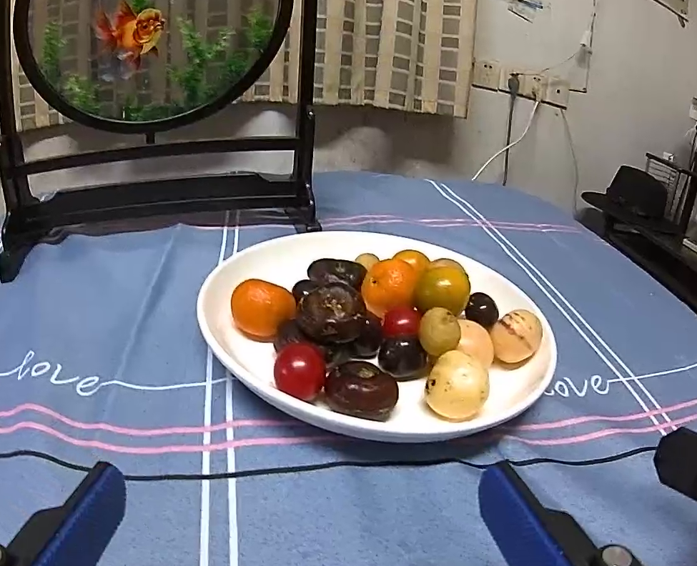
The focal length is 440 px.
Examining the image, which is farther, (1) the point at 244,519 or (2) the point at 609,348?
(2) the point at 609,348

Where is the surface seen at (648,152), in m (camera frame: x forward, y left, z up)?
(1.259, -1.079, 0.498)

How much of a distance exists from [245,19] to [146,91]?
13.0 cm

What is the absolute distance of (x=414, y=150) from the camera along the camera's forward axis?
117.4 cm

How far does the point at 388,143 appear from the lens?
3.790 ft

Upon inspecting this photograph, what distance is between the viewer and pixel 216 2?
0.382m

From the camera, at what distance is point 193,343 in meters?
0.296

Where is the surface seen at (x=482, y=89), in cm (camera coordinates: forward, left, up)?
(113.0, -38.7, 55.5)

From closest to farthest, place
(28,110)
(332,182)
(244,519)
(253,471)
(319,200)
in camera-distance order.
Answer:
(244,519)
(253,471)
(319,200)
(332,182)
(28,110)

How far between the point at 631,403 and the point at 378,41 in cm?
93.4

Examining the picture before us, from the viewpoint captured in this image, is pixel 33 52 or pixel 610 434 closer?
pixel 610 434

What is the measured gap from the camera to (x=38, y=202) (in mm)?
419

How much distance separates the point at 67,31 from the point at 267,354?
40.4 cm

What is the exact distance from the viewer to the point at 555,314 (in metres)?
0.371

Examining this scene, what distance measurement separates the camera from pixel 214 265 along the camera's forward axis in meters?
0.413

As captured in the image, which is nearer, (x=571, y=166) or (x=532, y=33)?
(x=532, y=33)

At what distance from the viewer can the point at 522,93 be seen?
45.28 inches

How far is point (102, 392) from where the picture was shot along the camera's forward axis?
0.784ft

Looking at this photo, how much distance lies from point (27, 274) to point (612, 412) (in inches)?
21.06

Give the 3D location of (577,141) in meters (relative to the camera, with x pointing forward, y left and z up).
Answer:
(1.236, -0.742, 0.471)

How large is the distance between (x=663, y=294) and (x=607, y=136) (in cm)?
105.4

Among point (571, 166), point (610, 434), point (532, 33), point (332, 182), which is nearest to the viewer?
point (610, 434)

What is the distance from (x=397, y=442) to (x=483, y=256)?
29.4cm
